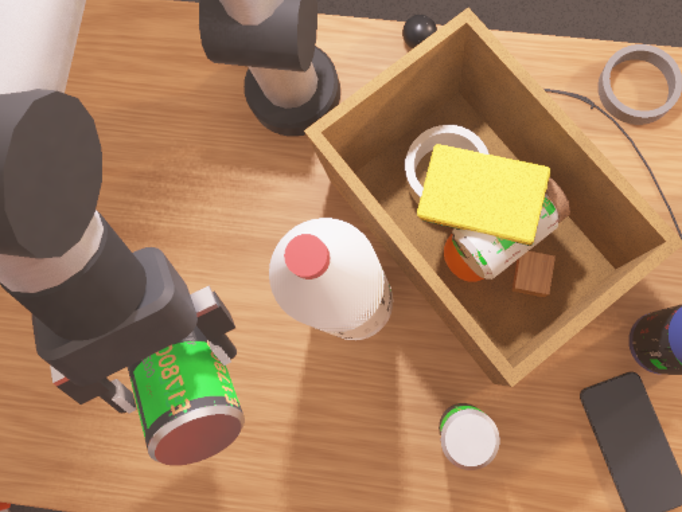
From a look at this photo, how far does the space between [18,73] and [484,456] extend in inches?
18.44

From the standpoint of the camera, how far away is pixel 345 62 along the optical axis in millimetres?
821

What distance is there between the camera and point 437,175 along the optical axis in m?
0.64

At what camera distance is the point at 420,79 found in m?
0.68

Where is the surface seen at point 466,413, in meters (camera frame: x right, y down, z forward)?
(0.114, 0.142, 0.604)

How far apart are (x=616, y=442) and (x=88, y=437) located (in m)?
0.58

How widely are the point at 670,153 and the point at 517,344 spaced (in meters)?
0.29

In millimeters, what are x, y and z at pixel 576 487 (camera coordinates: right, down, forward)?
(252, 246, 704)

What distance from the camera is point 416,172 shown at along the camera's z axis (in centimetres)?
78.2

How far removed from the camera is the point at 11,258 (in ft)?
1.22

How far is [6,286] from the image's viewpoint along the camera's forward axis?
40.6 centimetres

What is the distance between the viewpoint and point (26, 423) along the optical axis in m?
0.80

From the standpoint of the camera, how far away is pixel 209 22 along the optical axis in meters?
0.62

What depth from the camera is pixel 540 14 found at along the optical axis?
1542 mm

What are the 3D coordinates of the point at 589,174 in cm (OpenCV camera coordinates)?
(23.8, -7.8, 61.6)
